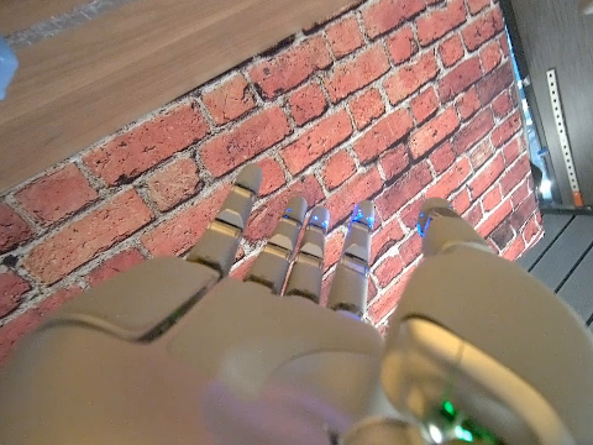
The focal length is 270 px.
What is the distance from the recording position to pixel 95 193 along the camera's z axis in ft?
1.545

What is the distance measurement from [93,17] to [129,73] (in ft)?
0.346

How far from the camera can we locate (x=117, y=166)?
477 millimetres

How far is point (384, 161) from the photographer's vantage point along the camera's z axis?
636 mm

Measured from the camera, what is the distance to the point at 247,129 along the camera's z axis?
53.2 cm

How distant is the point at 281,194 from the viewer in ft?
1.841

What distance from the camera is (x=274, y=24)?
452 mm

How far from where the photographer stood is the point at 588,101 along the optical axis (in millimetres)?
1413

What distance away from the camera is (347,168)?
605 millimetres

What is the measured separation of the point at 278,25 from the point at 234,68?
4.23 inches

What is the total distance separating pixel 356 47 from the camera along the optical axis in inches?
23.48

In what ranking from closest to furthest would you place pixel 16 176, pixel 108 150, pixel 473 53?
pixel 16 176 → pixel 108 150 → pixel 473 53

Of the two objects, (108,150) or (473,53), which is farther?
(473,53)

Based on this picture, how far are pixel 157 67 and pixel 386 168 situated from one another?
18.69 inches

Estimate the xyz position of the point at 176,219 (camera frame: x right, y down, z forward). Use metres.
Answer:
(-0.207, -0.004, 0.507)

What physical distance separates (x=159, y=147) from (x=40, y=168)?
0.153 metres

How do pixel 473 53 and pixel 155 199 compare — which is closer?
pixel 155 199

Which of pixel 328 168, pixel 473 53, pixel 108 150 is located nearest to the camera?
pixel 108 150

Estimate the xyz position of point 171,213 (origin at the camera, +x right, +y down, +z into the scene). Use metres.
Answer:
(-0.214, -0.014, 0.504)

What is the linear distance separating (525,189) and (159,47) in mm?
1024

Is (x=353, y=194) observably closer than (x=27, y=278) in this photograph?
No

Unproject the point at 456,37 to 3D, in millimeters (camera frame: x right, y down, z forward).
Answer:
(419, -445, 688)

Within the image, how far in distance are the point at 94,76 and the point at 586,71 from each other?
217.8 centimetres
